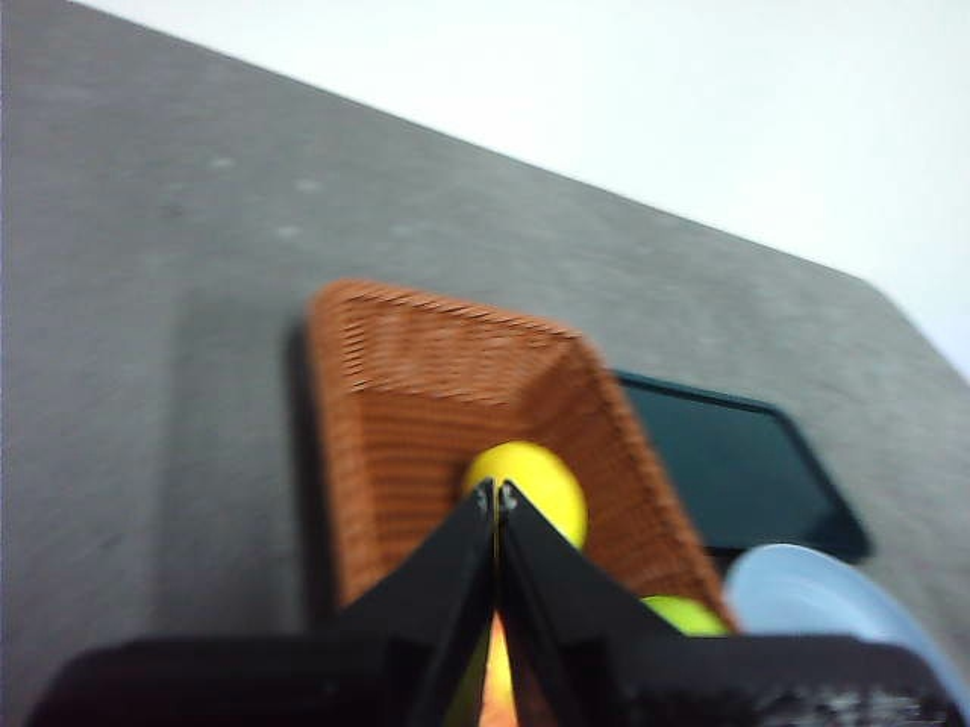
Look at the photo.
the brown woven wicker basket at (429, 379) offset from fingertips along pointing direction - 0.294 metres
the yellow lemon at (523, 462) range from camera - 0.345 metres
the yellow lemon at (523, 462) lateral side relative to the gripper - right
the brown woven wicker basket at (429, 379) lateral side relative to the gripper - left
